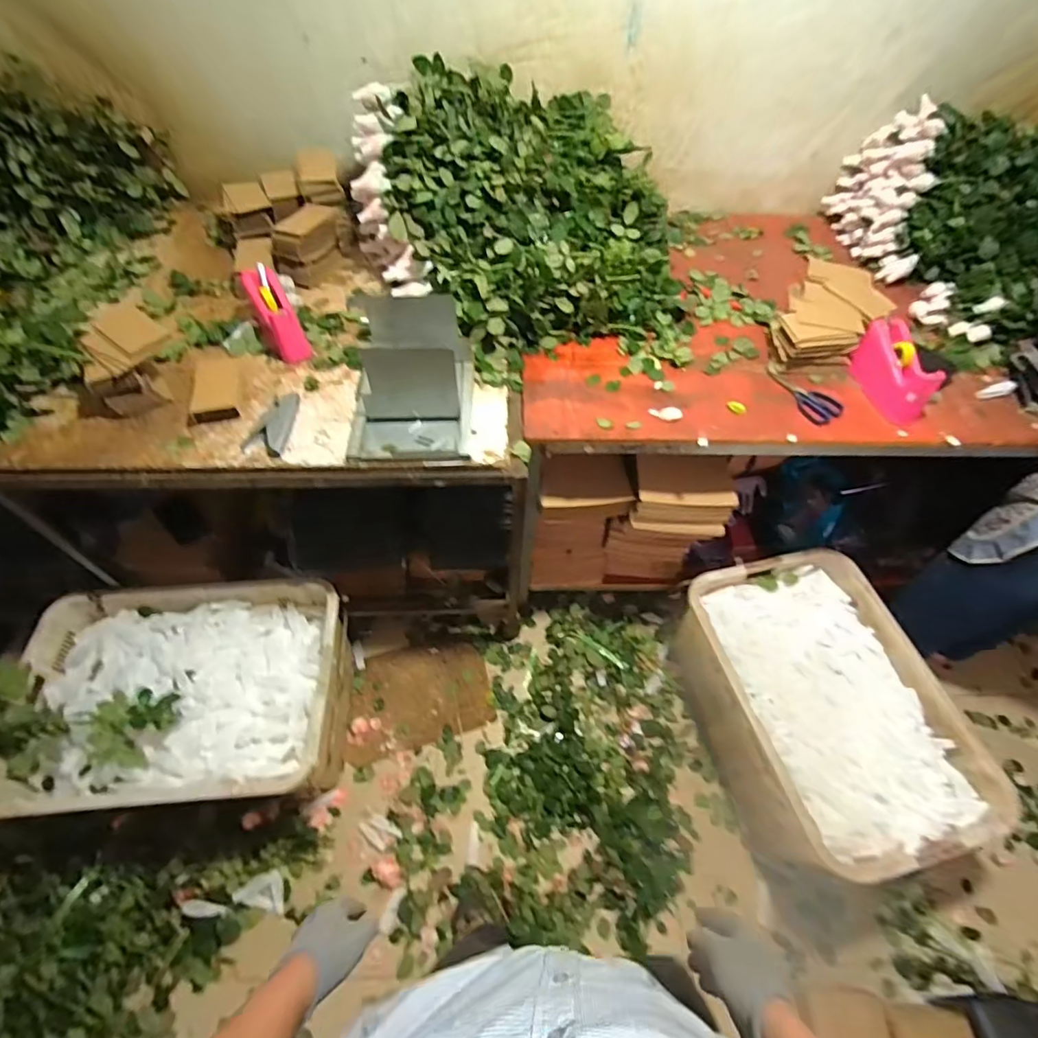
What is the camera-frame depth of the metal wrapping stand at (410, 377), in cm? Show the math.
Edge pixels: (412, 297), (412, 461)
True size parallel to the image plane ≈ 30.1 cm
Apparent size = 461 − 297 = 164 px
Focal length ≈ 510 px
Distance = focal length × true size ÷ apparent size = 510 × 30.1 ÷ 164 = 93.6 cm
